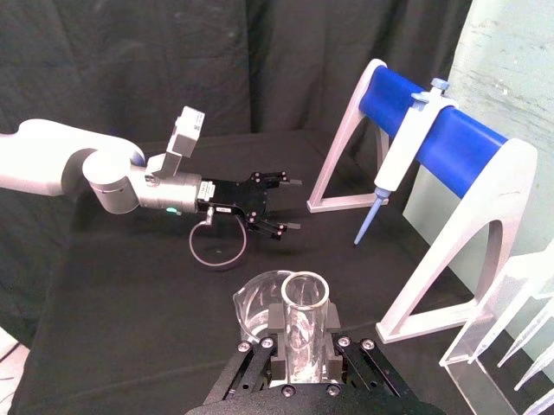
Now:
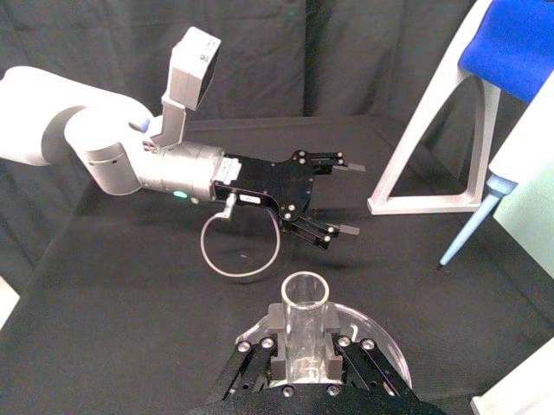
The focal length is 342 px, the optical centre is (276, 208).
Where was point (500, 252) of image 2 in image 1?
[399, 232]
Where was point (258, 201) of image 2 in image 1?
[229, 210]
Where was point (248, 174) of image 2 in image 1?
[220, 192]
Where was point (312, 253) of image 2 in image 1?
[269, 244]
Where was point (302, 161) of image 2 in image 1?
[258, 180]
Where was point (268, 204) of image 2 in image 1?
[237, 212]
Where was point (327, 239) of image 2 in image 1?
[279, 233]
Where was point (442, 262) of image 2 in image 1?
[355, 242]
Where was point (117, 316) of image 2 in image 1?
[131, 303]
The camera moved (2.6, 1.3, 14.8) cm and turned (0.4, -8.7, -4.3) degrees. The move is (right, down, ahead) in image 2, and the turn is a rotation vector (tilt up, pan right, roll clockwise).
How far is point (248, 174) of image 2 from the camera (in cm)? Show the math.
Match in image 1: (220, 192)
Lens distortion: small
Without the rotation = (220, 192) rotated by (-0.4, 8.7, 4.3) degrees = (274, 192)
Shift in x = 274 − 248 = 26 px
Pixels from centre = 274 − 276 = -2 px
Depth = (focal length × move right − pixels from centre × move ahead) ÷ shift = (342 × 2.6 − (-2) × 14.8) ÷ 26 = (889.2 − (-29.6)) ÷ 26 = 918.8 ÷ 26 = 35.3 cm
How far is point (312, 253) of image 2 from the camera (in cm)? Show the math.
Match in image 1: (269, 244)
Lens distortion: small
Without the rotation = (269, 244) rotated by (-0.4, 8.7, 4.3) degrees = (318, 248)
Shift in x = 318 − 312 = 6 px, too small to triangulate
Estimated depth ≈ 42.1 cm
